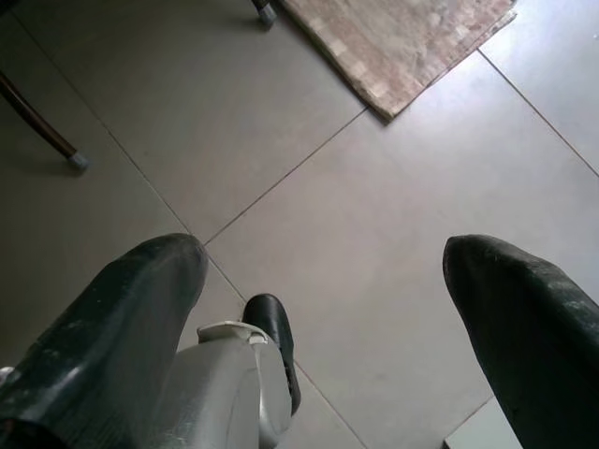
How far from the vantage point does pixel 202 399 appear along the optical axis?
164 mm

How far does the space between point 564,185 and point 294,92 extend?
49.0cm

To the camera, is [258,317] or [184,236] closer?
[184,236]

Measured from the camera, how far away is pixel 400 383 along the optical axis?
2.066 feet

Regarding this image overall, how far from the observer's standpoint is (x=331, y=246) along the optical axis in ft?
2.13

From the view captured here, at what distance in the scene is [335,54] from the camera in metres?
0.66

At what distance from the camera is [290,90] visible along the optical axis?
0.66 metres

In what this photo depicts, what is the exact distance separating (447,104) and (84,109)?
0.64 metres

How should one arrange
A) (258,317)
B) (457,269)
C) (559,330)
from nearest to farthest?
(559,330) < (457,269) < (258,317)

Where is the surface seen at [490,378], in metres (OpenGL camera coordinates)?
(0.043, -0.036, -0.085)

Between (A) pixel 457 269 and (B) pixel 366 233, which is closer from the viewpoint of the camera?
(A) pixel 457 269

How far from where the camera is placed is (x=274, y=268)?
64.9 centimetres

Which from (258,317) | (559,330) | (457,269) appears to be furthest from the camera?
(258,317)

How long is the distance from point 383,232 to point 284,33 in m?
0.39

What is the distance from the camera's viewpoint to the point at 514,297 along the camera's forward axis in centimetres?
7.2

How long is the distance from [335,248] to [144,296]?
0.59m

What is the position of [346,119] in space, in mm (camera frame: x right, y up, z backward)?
(83, 177, -661)

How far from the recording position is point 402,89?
0.65 m

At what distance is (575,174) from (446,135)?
22.6 cm

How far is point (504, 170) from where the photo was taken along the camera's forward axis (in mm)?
649

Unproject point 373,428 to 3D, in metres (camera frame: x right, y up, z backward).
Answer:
(0.124, -0.347, -0.628)

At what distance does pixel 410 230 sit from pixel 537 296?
1.964 feet
